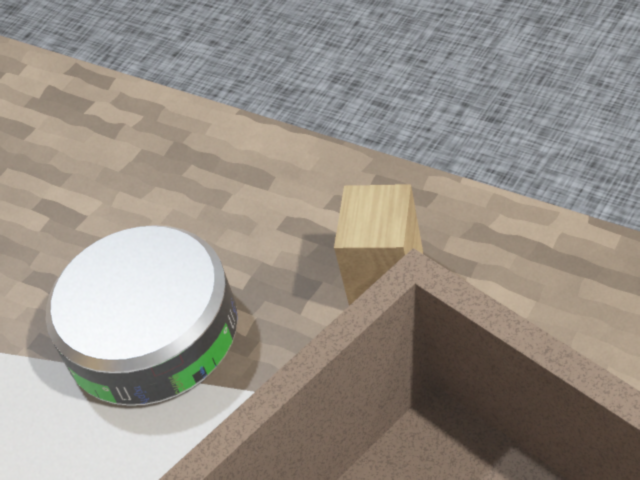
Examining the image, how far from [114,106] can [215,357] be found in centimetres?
20.4

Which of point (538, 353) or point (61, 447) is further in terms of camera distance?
point (61, 447)

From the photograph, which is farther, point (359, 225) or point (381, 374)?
point (359, 225)

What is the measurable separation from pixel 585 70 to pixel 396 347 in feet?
4.120

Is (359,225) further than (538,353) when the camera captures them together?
Yes

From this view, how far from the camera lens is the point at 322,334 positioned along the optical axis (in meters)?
0.500

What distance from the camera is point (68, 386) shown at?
23.65 inches

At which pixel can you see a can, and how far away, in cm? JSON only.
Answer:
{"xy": [142, 315], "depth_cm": 57.5}

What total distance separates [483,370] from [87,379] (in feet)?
0.597

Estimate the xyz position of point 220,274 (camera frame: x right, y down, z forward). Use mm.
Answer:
(-46, 16, 586)

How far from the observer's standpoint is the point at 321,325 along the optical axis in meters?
0.598

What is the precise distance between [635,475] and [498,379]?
0.216ft

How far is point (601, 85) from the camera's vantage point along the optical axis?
66.21 inches

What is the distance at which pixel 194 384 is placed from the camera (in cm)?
58.2

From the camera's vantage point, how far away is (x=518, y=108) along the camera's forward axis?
1.681 metres

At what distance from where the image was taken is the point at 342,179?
2.157 feet

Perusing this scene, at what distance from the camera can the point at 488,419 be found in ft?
1.779

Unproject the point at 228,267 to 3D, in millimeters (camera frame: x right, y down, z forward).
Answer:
(-45, 14, 632)
